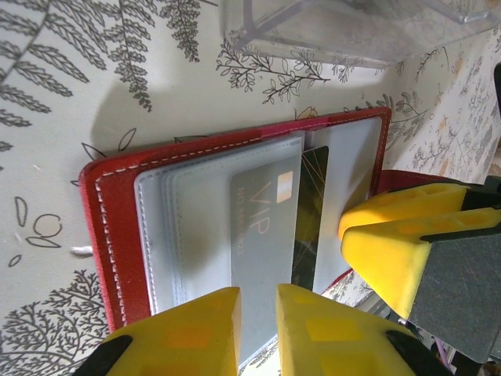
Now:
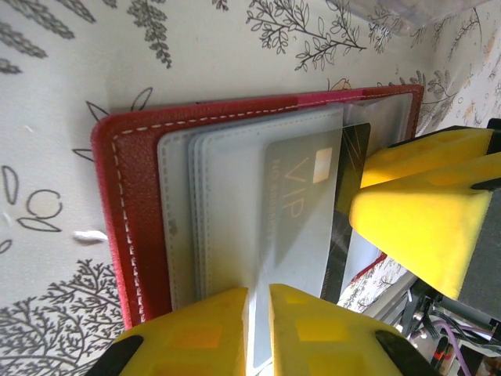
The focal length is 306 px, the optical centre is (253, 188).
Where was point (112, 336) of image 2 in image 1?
[103, 336]
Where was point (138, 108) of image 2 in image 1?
[124, 146]
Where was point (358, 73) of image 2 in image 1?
[323, 101]
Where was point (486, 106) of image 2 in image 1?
[460, 120]
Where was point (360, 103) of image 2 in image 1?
[325, 129]
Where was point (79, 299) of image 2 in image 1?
[75, 304]
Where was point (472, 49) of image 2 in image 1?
[439, 71]
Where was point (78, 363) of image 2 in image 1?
[74, 359]
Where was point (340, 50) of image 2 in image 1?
[305, 83]
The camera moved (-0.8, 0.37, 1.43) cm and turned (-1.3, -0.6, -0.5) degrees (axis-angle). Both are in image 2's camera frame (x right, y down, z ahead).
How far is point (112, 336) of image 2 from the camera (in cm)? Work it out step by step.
Same point in image 1: (103, 336)
Lens distortion: small
With the camera's turn undone = (103, 336) rotated by (1.3, 0.6, 0.5) degrees = (107, 326)
Parallax in y = 326 - 336 = -10 px
Pixels from centre = 326 - 188 = 138 px
Depth = (focal length * move down - pixels from centre * move ahead) / parallax = (306 * 0.37 - 138 * 1.43) / (-10) = (113.22 - 197.34) / (-10) = -84.12 / (-10) = 8.4 cm
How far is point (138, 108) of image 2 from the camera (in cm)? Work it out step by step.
Same point in image 1: (124, 146)
Lens distortion: small
With the camera's turn undone = (124, 146) rotated by (1.3, 0.6, 0.5) degrees = (128, 138)
Parallax in y = 138 - 108 = 30 px
Pixels from centre = 138 - 188 = -50 px
Depth = (focal length * move down - pixels from centre * move ahead) / parallax = (306 * 0.37 - (-50) * 1.43) / 30 = (113.22 - (-71.5)) / 30 = 184.72 / 30 = 6.2 cm
